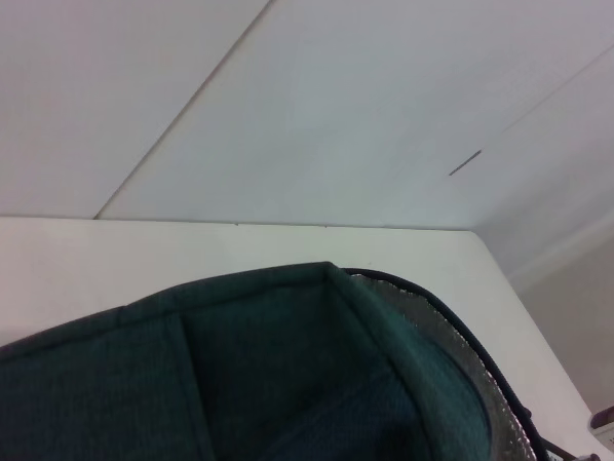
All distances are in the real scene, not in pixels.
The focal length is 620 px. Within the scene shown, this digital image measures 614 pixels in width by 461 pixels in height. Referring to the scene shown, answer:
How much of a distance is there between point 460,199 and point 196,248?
385 millimetres

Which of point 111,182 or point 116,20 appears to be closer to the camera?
point 116,20

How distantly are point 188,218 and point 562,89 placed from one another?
371 millimetres

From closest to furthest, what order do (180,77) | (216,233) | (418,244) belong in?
1. (180,77)
2. (216,233)
3. (418,244)

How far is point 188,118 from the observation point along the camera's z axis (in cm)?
39.6

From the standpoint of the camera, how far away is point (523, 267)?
1331 mm

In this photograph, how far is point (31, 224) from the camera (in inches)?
16.27

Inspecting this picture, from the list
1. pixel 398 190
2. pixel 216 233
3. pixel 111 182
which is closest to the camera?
pixel 111 182

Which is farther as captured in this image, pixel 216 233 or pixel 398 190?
pixel 398 190

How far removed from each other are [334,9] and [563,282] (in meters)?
1.297

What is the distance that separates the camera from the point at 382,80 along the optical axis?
45.2cm

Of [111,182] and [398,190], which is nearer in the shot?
[111,182]

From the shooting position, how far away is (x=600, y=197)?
1.056 meters

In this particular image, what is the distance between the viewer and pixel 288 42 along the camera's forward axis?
373 millimetres

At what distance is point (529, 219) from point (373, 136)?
0.557m

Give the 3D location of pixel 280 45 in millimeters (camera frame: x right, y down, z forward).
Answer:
(-16, -110, 373)

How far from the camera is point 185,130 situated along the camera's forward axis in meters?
0.406

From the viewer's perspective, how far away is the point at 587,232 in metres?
1.270

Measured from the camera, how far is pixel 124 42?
32.1 centimetres

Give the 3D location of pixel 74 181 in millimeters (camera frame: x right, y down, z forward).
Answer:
(-149, -32, 403)

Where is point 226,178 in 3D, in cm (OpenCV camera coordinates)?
(-6.2, -4.0, 48.0)

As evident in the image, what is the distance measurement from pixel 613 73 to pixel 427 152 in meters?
0.199

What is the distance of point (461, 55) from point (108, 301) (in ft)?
1.011
